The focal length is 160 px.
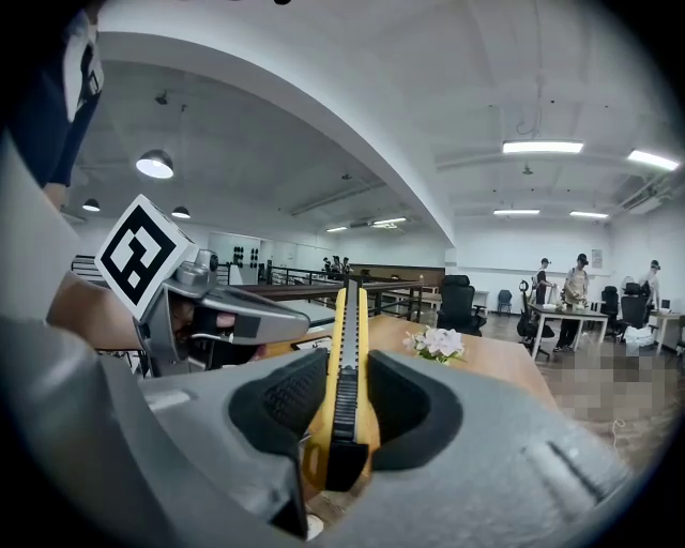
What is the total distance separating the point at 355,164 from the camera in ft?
10.268

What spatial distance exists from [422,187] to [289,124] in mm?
2418

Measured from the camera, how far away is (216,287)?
5.52 inches

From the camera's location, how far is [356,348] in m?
0.115

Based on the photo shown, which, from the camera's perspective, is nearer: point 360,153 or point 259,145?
point 360,153

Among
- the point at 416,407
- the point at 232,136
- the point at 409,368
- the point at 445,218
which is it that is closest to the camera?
the point at 416,407

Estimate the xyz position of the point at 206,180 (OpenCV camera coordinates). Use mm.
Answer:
(-4087, -2630, 3454)

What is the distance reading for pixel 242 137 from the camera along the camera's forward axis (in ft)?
7.290

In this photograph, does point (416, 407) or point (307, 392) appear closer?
point (416, 407)

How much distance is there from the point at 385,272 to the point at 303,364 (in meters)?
6.122

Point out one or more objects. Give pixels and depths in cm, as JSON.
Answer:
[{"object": "yellow utility knife", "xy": [346, 368], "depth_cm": 10.5}]

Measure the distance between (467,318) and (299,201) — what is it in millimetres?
5559

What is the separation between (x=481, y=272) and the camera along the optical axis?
4.450m

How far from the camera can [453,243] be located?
4.638 m

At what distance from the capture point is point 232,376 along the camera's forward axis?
0.184ft

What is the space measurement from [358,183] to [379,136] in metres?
2.777

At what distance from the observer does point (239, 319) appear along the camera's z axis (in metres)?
0.110

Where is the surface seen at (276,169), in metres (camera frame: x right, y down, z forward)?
(-1.698, -2.462, 3.387)
